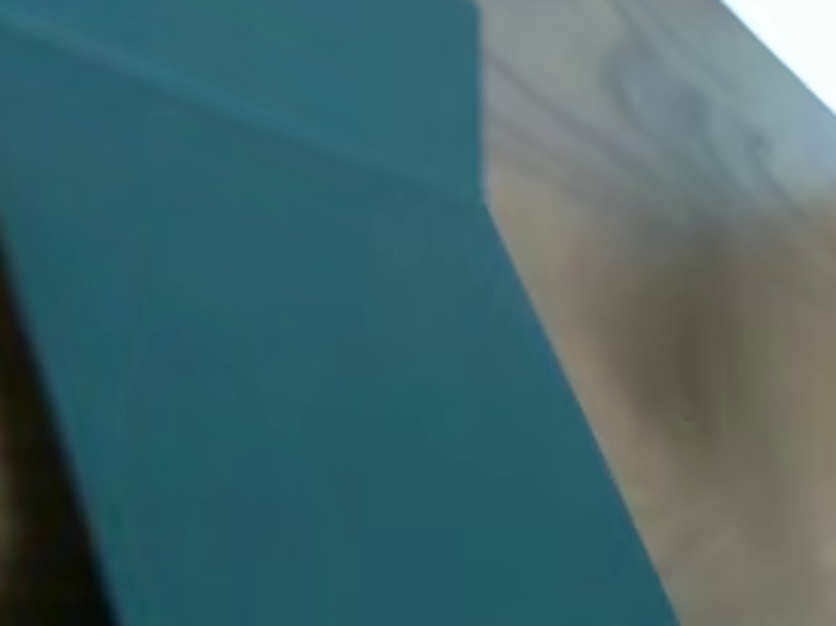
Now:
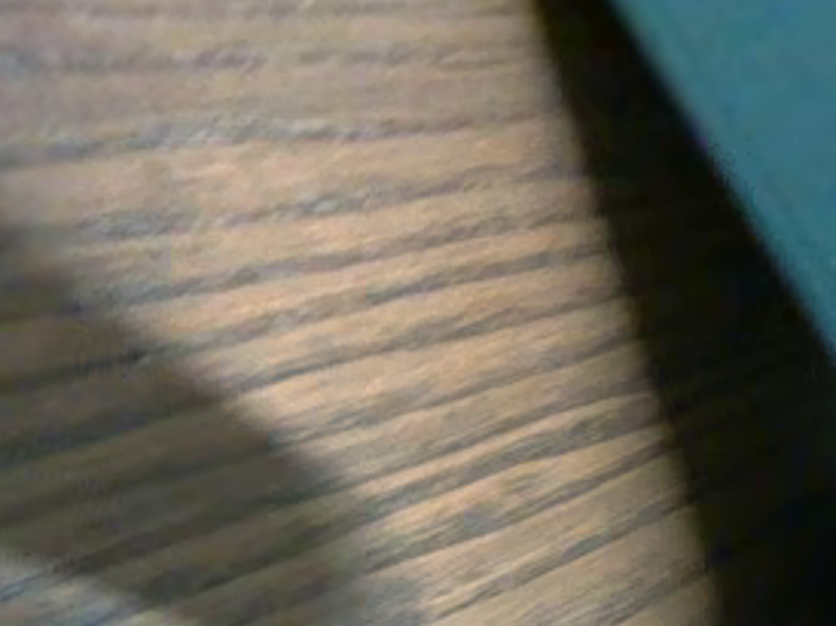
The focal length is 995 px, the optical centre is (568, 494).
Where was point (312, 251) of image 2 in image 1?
out of view
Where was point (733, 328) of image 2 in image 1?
hidden
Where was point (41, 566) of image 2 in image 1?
out of view
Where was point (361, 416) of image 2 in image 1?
out of view
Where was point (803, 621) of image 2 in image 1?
hidden
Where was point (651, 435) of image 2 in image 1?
out of view
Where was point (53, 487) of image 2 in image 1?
out of view
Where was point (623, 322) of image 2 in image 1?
out of view
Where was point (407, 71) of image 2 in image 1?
out of view
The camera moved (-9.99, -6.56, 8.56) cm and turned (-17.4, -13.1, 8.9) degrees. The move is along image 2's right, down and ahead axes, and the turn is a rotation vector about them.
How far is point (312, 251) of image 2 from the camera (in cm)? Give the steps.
Match in image 1: out of view, so can't triangulate
Depth ≈ 10.9 cm
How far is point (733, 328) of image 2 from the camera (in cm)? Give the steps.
Match in image 1: hidden, so can't triangulate
Depth ≈ 16.3 cm
